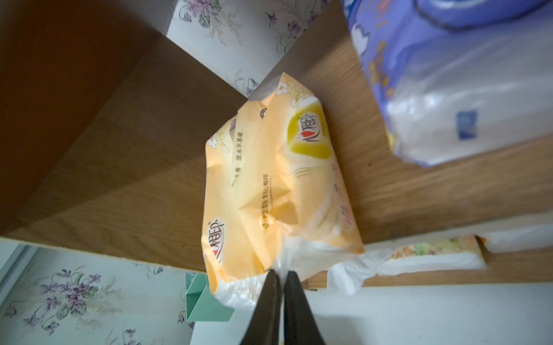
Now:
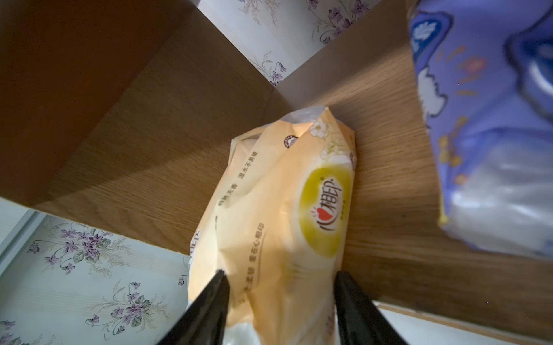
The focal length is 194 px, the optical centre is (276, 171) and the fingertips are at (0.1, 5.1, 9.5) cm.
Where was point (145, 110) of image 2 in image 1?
[120, 130]
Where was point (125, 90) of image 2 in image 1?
[97, 113]
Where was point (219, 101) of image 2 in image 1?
[194, 114]
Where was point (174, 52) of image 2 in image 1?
[145, 74]
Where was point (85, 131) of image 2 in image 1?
[57, 154]
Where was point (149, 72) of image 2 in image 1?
[120, 95]
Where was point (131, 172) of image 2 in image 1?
[110, 191]
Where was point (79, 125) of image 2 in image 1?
[50, 148]
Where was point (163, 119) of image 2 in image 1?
[139, 136]
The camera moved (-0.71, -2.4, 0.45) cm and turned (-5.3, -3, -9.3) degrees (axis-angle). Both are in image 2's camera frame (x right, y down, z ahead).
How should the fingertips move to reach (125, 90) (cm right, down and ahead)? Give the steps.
In image 1: (97, 113)
Lens distortion: small
Corrected for the turn = (97, 113) rotated by (5.3, 3, 9.3) degrees = (121, 68)
Parallax in y = 68 - 90 = -22 px
Pixels from centre = 68 - 171 = -103 px
Depth = (focal length * move down - pixels from centre * move ahead) / parallax = (194 * (-2.4) - (-103) * 0.45) / (-22) = (-465.6 - (-46.35)) / (-22) = -419.25 / (-22) = 19.1 cm
Right of the camera: about -15.0 cm
Down from the camera: about -7.4 cm
From the fingertips = (right, down, depth) - fingertips = (-15.0, -7.4, 19.1) - (0.1, 5.1, 9.5) = (-15.1, -12.5, 9.6) cm
Would closing now pinch that exact spot? no
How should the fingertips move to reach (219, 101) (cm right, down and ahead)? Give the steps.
In image 1: (194, 114)
Lens distortion: small
Corrected for the turn = (194, 114) rotated by (5.3, 3, 9.3) degrees = (215, 83)
Parallax in y = 83 - 101 = -18 px
Pixels from centre = 83 - 171 = -88 px
Depth = (focal length * move down - pixels from centre * move ahead) / parallax = (194 * (-2.4) - (-88) * 0.45) / (-18) = (-465.6 - (-39.6)) / (-18) = -426 / (-18) = 23.7 cm
Right of the camera: about -7.1 cm
Down from the camera: about -8.1 cm
From the fingertips = (right, down, depth) - fingertips = (-7.1, -8.1, 23.7) - (0.1, 5.1, 9.5) = (-7.2, -13.2, 14.2) cm
Would closing now pinch that exact spot? no
